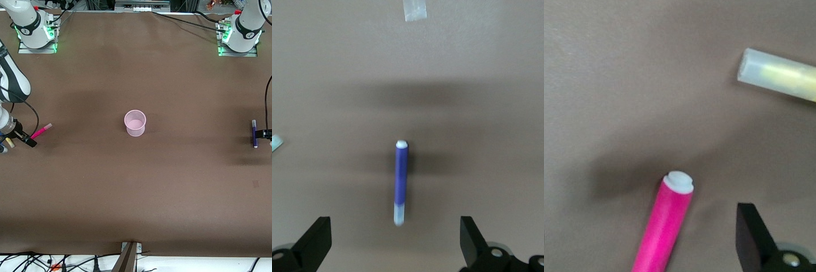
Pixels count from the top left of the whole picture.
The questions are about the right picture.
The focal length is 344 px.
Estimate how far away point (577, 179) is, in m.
0.179
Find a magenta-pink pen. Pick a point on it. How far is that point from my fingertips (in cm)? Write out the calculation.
Where the fingertips would meet: at (643, 212), depth: about 16.4 cm
Magenta-pink pen: at (661, 237), depth: about 17.1 cm
Ahead = object depth - fingertip depth = 17.1 - 16.4 = 0.7 cm
Right of the fingertips: about 0.9 cm
Down from the fingertips: about 1.5 cm
Distance = sqrt(ahead^2 + right^2 + down^2) = sqrt(0.7^2 + 0.9^2 + 1.5^2) = 1.9 cm
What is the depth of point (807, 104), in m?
0.168
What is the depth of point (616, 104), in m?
0.172
